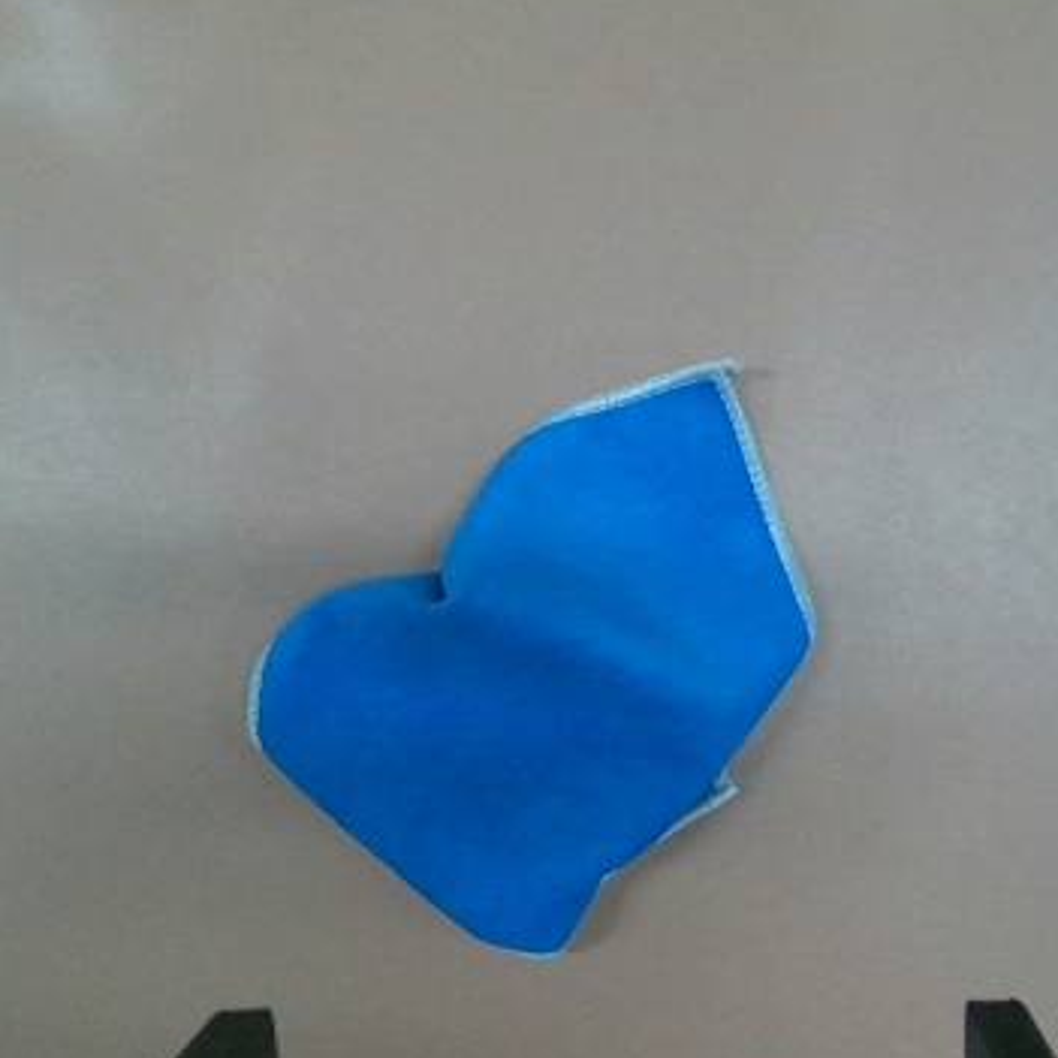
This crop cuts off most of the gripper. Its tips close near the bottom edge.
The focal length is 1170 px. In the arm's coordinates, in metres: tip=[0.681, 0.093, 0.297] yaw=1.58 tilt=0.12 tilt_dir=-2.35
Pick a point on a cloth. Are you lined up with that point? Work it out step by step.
Cloth: pixel (550, 685)
Where the gripper would land: (732, 728)
Gap right in the picture ≈ -0.068 m
Gap up in the picture ≈ 0.019 m
Picture right, in the arm's axes = (cos(yaw), sin(yaw)) = (cos(1.58), sin(1.58)) = (-0.009, 1.000)
Picture up, in the arm's axes = (-sin(yaw), cos(yaw)) = (-1.000, -0.009)
Move = gap right × picture right + gap up × picture up = -0.068 × (-0.009, 1.000) + 0.019 × (-1.000, -0.009) = (-0.018, -0.068) m
New position = tip + move = (0.681, 0.093) + (-0.018, -0.068) = (0.663, 0.025) m
Length of the move = √((-0.018)² + (-0.068)²) = 0.070 m
Lined up (within 0.02 m)? 0.070 ≥ 0.02, so no
